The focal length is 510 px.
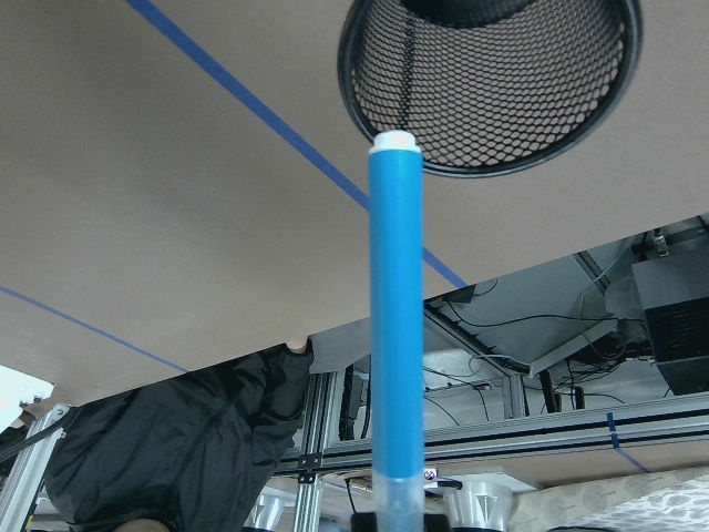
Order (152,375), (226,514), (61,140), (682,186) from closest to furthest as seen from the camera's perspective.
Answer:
1. (682,186)
2. (61,140)
3. (152,375)
4. (226,514)

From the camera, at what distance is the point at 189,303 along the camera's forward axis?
0.514m

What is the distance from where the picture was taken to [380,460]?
13.7cm

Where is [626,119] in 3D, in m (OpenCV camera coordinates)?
(0.149, -0.080, 0.280)

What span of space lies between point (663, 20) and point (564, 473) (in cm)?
99.8

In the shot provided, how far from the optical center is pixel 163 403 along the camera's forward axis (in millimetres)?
1049

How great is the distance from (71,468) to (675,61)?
1.093 meters

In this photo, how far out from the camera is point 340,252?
0.413 m

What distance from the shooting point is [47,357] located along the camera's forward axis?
689 mm

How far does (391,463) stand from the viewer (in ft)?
0.440

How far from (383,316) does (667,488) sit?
1.038 m

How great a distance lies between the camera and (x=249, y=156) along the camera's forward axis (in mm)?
334

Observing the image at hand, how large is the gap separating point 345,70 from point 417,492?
0.410 ft

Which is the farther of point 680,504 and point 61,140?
point 680,504

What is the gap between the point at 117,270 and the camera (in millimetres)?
475

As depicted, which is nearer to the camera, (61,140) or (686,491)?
(61,140)

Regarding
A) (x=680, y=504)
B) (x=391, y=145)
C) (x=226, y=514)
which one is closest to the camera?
(x=391, y=145)

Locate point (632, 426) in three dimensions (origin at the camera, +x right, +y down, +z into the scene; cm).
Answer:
(46.9, 27.4, 86.2)

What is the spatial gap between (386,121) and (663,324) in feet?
4.943

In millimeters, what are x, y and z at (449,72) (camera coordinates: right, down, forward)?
(39, -79, 211)

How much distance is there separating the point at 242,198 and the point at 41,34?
0.494 ft

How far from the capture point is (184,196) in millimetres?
374

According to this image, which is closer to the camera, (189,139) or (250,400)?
(189,139)
